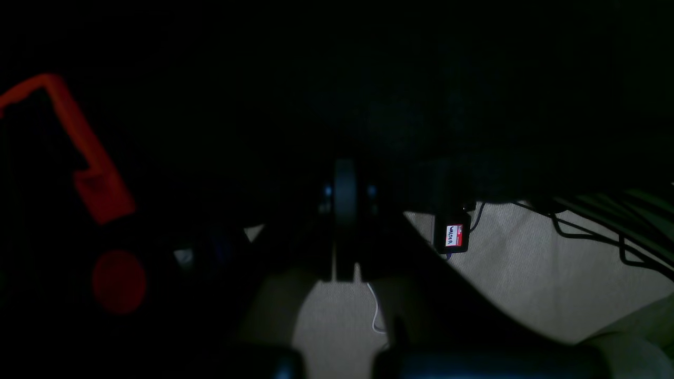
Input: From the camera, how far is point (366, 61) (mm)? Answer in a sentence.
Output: Point (366, 61) lies at roughly 102 mm from the camera.
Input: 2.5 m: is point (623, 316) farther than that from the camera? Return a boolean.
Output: false
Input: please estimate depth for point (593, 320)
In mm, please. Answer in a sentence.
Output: Along the camera's viewing axis, point (593, 320) is 1136 mm out.
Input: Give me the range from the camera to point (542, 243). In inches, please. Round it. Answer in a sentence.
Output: The range from the camera to point (542, 243) is 40 in.
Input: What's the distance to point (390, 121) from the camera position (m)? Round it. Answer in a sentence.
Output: From the lens, point (390, 121) is about 0.11 m away.
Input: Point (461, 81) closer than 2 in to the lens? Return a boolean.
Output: false
